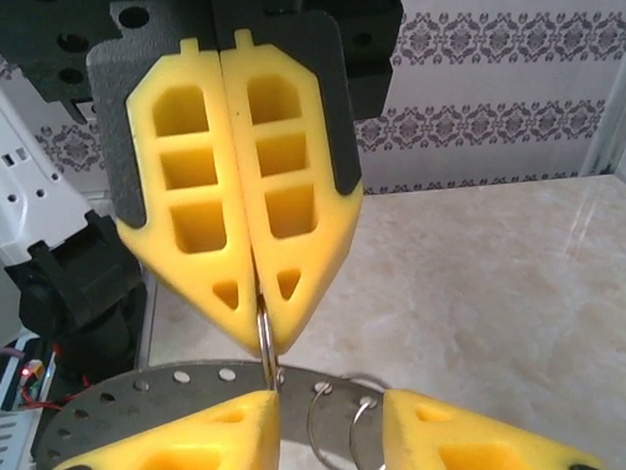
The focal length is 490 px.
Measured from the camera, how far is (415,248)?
613 mm

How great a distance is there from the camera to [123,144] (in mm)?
98

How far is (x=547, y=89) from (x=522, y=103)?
0.043 metres

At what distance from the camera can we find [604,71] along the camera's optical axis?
745 mm

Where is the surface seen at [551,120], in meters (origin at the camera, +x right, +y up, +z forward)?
(0.391, 0.187, 0.782)

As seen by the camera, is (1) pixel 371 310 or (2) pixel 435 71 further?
(2) pixel 435 71

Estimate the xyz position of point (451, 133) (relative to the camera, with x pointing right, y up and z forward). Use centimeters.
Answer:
(22.0, 16.1, 76.3)

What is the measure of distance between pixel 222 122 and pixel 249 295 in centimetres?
3.6

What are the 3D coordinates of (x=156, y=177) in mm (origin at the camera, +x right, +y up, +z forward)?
(-31, 11, 98)

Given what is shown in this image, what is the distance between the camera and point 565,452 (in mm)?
66

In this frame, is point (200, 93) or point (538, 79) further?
point (538, 79)

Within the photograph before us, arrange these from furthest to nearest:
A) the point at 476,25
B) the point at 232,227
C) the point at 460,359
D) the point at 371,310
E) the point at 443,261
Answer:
the point at 476,25, the point at 443,261, the point at 371,310, the point at 460,359, the point at 232,227

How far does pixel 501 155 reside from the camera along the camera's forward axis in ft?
2.639

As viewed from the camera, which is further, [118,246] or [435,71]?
[435,71]

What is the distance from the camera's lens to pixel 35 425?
414mm

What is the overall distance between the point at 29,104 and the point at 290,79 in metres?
0.644

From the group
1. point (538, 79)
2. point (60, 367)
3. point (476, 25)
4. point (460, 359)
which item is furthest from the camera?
point (538, 79)

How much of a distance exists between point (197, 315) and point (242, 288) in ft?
1.430

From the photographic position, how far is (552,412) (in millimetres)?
424

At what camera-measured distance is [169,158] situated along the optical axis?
9.9cm

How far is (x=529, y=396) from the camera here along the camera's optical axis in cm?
43.7

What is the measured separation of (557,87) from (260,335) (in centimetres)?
79.8

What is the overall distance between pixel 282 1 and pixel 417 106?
25.91 inches
